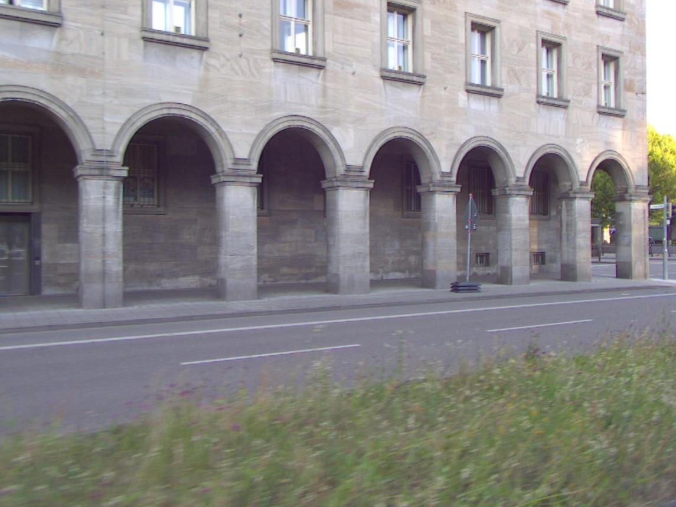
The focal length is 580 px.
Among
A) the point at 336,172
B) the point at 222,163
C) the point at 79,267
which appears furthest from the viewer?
the point at 336,172

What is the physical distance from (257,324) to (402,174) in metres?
13.4

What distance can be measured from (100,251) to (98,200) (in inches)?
46.3

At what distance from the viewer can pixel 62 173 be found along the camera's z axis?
16.1 meters

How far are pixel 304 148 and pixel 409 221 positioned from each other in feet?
17.8

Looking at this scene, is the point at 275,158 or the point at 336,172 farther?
the point at 275,158

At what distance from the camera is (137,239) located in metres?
17.3

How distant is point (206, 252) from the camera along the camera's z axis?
18.6m

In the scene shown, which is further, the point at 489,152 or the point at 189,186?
the point at 489,152

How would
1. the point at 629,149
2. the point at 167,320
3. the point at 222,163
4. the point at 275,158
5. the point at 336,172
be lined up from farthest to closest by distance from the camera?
1. the point at 629,149
2. the point at 275,158
3. the point at 336,172
4. the point at 222,163
5. the point at 167,320

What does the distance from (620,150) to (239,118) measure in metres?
17.3

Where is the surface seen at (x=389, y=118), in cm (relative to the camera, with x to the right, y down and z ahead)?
(158, -406, 1830)

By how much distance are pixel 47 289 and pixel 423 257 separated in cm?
1174

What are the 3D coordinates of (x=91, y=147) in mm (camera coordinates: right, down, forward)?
(-5828, -2418, 13238)

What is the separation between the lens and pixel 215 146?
50.0ft

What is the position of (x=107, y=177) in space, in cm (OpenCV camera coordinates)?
(-557, -175, 1353)

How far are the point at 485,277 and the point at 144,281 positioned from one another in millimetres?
12230

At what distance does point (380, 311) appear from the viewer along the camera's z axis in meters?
13.4

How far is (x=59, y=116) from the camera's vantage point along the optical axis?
515 inches

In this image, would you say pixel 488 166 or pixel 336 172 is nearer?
pixel 336 172

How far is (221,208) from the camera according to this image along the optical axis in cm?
1527

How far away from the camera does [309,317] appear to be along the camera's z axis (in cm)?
1221

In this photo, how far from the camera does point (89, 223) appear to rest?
13343mm
